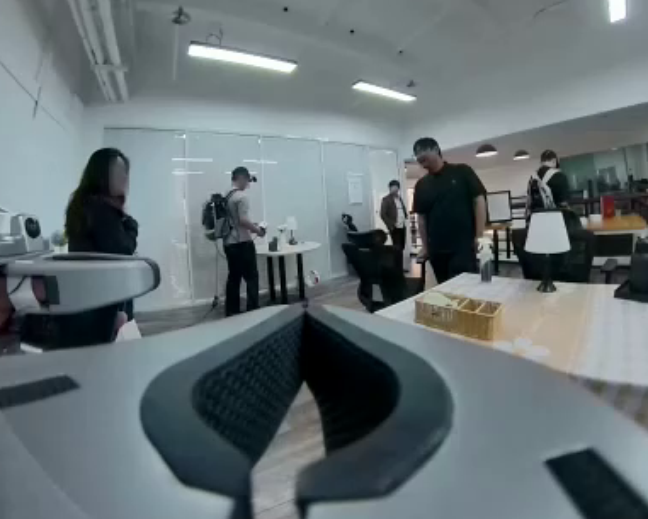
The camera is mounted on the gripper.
Q: Depth comparison between point (392,58) and point (159,142): which is farther?
A: point (392,58)
Q: I want to know how far point (514,11) is from the camera. I need it in m.
A: 2.01 m
Q: which of point (373,211) and point (540,65) does the camera see from farther away
A: point (373,211)
Q: I need to know: is point (545,104) nearer the camera than point (529,259) is?
A: no
Q: Report the point-to-point distance between point (373,211) and point (529,259). I need it in m.
A: 3.58 m
Q: what's the real distance point (540,65) to point (392,58)
I need it in m.
A: 2.38 m
Q: In three-dimensional space, how far apart are point (514,11) and point (545,104)? I need it in m.
A: 1.43 m
